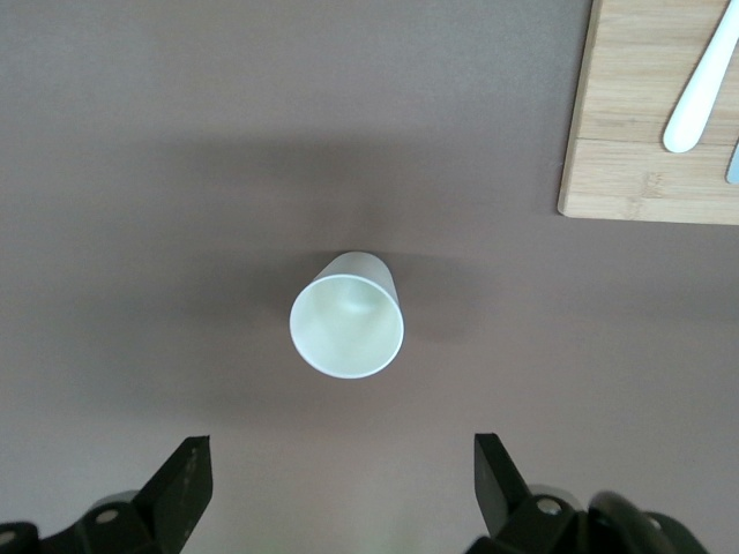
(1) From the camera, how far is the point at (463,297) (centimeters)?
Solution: 36.6 centimeters.
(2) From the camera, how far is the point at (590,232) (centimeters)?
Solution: 34.0 centimeters.
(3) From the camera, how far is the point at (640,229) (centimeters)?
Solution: 33.6 centimeters.
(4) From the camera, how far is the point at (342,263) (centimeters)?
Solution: 32.5 centimeters.
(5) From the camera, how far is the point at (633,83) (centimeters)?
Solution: 29.0 centimeters.
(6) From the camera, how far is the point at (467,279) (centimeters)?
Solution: 36.0 centimeters.
